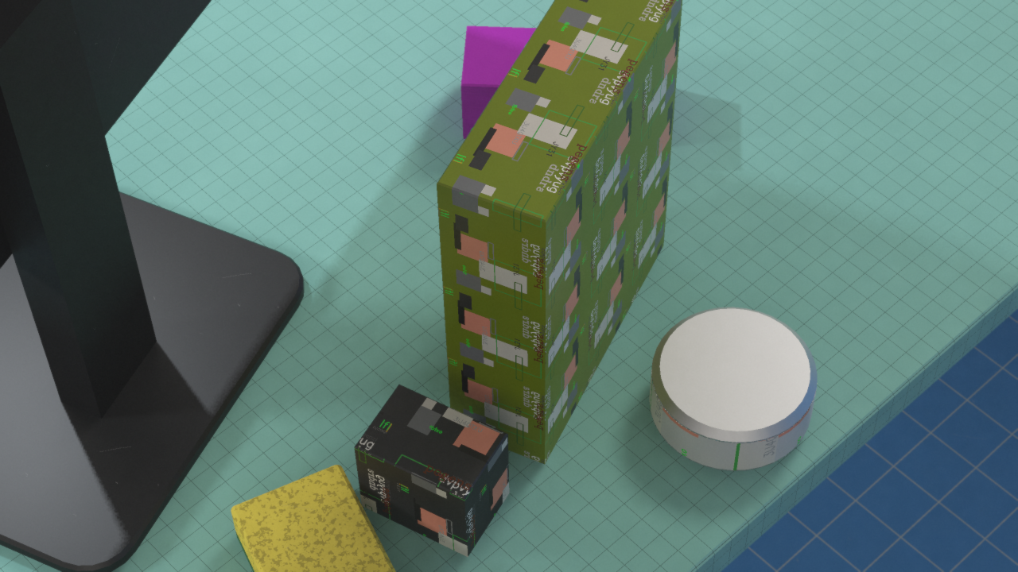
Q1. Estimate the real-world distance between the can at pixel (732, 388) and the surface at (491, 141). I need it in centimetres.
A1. 20.5

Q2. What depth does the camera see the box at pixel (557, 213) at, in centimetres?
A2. 91.5

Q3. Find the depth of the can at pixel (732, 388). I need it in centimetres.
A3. 104.6

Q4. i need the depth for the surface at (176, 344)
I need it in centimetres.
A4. 109.8

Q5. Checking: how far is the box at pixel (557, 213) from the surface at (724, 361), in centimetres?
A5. 18.2

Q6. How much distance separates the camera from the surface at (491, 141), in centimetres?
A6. 93.2

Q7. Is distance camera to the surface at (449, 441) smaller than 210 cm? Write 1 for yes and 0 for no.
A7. 1

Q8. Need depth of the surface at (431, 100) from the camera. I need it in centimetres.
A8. 121.7

